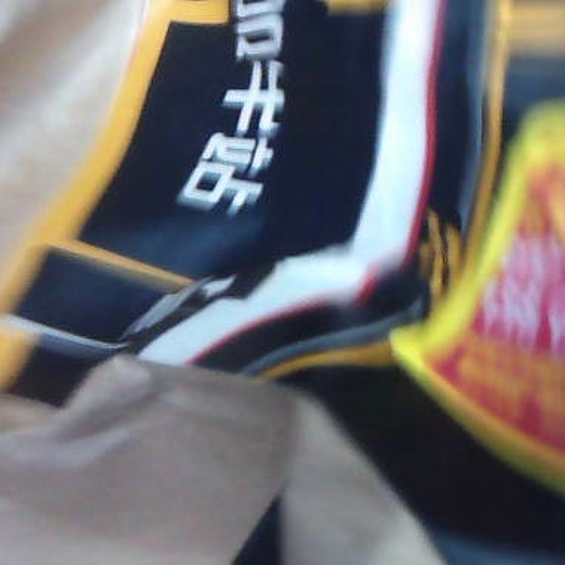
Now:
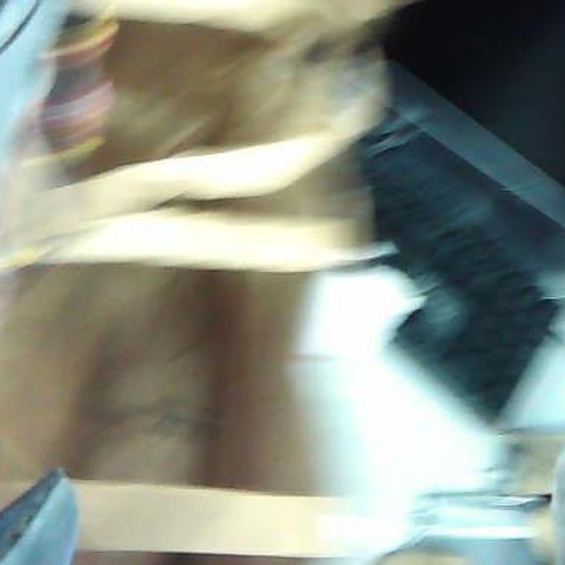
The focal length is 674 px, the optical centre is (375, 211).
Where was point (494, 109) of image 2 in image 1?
out of view
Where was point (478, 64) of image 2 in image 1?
out of view
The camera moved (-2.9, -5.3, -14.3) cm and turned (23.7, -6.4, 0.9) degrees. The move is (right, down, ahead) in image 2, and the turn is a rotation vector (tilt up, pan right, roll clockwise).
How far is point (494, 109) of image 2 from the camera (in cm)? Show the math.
Match in image 1: out of view, so can't triangulate
Depth by eye ~ 49.2 cm
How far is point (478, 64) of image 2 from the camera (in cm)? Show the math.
Match in image 1: out of view, so can't triangulate
Depth by eye ~ 47.0 cm
